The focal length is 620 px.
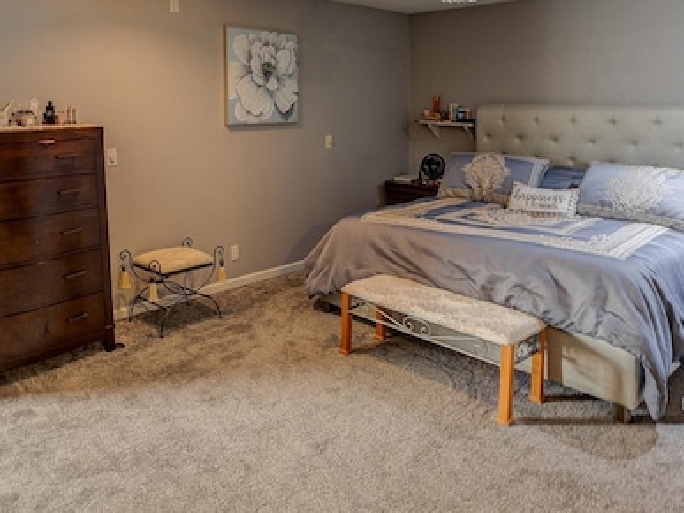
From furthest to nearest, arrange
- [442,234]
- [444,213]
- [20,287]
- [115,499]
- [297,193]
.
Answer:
[297,193] → [444,213] → [442,234] → [20,287] → [115,499]

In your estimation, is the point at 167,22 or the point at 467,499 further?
the point at 167,22

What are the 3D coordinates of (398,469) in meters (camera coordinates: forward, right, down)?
(2.55, 0.22, 0.84)

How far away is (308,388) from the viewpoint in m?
3.19

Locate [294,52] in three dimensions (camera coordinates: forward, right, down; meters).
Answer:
(4.84, -0.39, -1.64)

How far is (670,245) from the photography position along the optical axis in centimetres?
348

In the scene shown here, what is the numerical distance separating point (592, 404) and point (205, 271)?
9.00 feet

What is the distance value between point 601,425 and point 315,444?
129 centimetres

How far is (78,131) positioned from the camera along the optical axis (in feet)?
10.4

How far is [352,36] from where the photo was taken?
5.39 meters

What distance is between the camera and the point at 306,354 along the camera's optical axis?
360 centimetres

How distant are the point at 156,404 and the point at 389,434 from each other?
44.1 inches

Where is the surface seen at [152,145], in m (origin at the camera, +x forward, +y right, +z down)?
(4.05, -1.29, -0.75)

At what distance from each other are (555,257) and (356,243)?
1250 mm

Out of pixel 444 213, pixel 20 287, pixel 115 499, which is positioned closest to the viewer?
pixel 115 499

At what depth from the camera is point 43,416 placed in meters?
2.84

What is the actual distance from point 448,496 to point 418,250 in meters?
1.55

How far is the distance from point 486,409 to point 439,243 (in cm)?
97

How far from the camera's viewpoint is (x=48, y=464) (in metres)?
2.49

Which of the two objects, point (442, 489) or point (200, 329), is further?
point (200, 329)

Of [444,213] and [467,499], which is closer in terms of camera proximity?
[467,499]

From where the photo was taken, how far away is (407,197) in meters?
5.70

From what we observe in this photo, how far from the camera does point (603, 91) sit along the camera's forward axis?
4913 mm
